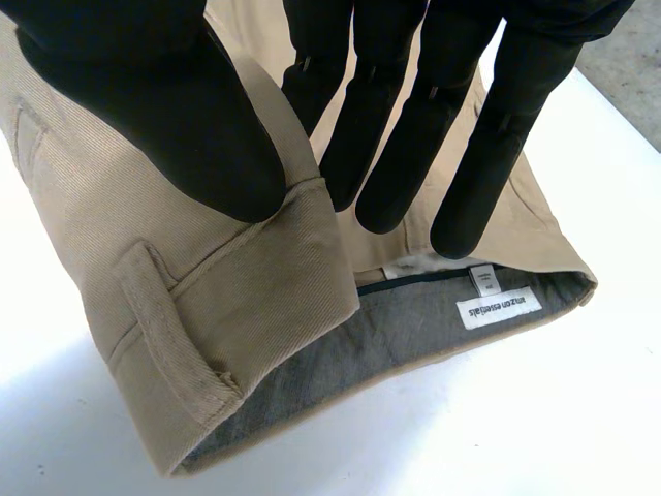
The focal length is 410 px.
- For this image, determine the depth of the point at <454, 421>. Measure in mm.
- 208 mm.
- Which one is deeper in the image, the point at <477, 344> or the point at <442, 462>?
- The point at <477, 344>.
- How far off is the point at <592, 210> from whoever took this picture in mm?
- 403 mm.
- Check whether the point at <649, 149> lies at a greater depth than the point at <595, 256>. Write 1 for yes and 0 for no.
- 1
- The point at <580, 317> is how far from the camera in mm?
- 294 mm.
